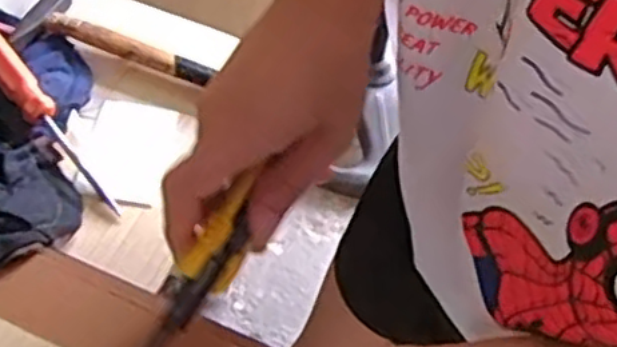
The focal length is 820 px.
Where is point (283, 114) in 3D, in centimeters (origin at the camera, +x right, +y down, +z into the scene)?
(-1.2, -2.7, 37.5)

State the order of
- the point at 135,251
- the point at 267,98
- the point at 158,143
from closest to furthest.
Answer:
the point at 267,98, the point at 135,251, the point at 158,143

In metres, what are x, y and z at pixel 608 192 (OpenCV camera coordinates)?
(0.098, 0.006, 0.279)

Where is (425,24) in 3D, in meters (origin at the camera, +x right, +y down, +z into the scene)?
(0.050, -0.064, 0.356)

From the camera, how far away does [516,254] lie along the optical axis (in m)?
0.330

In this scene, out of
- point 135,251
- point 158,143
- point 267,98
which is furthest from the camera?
point 158,143

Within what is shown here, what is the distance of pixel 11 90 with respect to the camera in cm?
54.2

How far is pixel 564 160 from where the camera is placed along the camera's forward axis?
289mm

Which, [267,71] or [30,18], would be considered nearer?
[267,71]

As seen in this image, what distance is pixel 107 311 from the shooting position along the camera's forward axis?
431 millimetres

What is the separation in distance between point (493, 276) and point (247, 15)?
30.40 inches

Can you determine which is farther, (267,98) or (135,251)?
(135,251)

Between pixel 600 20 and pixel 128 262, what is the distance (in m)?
0.347

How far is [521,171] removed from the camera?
31.1cm

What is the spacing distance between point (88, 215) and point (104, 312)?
0.101m

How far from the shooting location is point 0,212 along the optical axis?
17.59 inches

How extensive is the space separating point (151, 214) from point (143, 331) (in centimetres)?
11.6

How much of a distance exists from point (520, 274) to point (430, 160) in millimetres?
112

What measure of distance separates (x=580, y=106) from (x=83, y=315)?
27.9cm

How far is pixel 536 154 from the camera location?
29.9 cm

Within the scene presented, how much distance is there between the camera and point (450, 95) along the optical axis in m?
0.392

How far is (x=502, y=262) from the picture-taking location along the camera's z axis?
0.340 m

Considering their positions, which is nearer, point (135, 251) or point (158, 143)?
point (135, 251)
